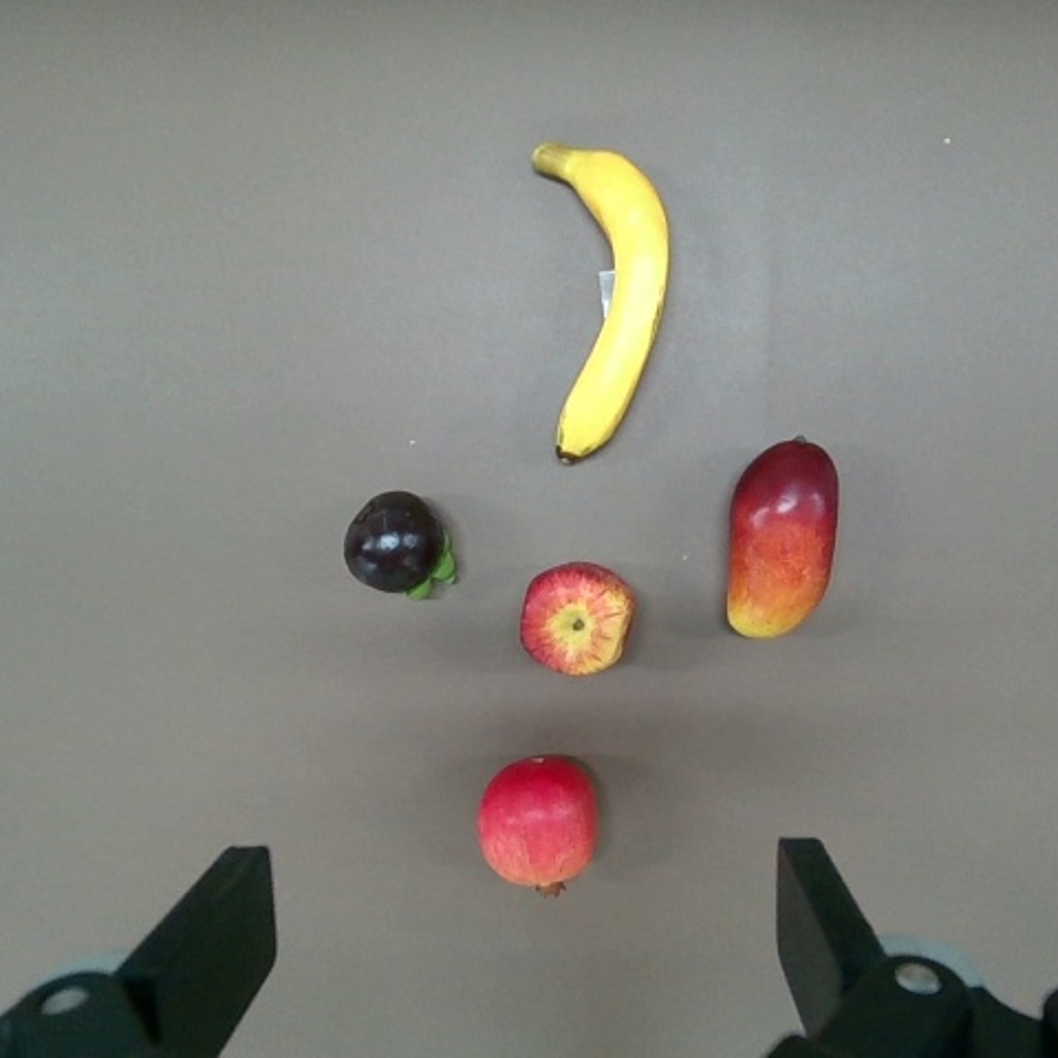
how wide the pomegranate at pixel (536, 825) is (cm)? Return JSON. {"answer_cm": 7.3}
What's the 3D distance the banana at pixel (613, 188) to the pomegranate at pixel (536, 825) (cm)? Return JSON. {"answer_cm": 37.5}
